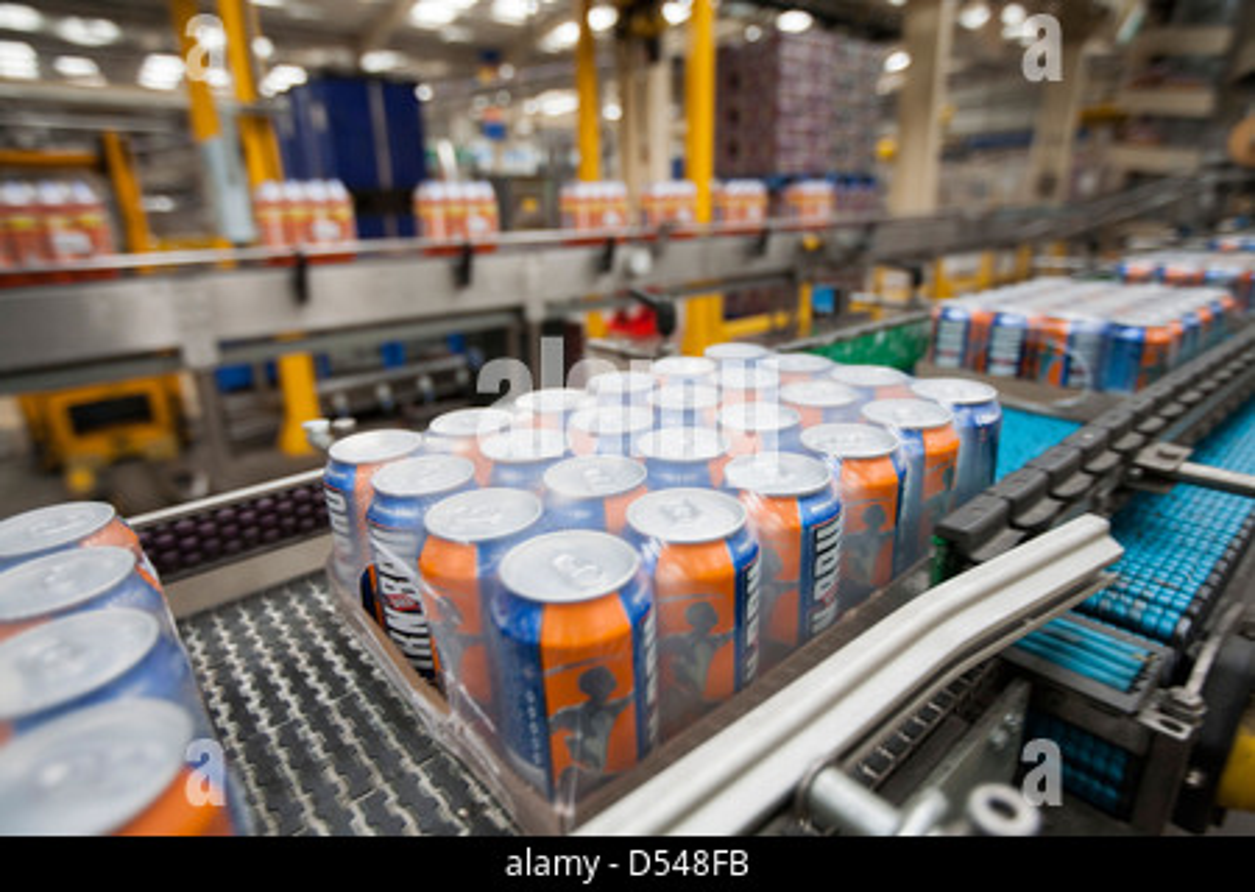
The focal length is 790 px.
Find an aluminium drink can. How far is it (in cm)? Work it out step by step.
Pixel: (575, 662)
Edges: (573, 531), (578, 798)
Apparent span = sqrt((578 - 573)**2 + (798 - 531)**2) = 267 px
Real span ~ 11.2 cm
Depth = focal length * real span / apparent span = 790 * 11.2 / 267 = 33.1 cm
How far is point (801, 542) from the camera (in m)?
0.40
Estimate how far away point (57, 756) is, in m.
0.27
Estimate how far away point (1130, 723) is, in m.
0.45
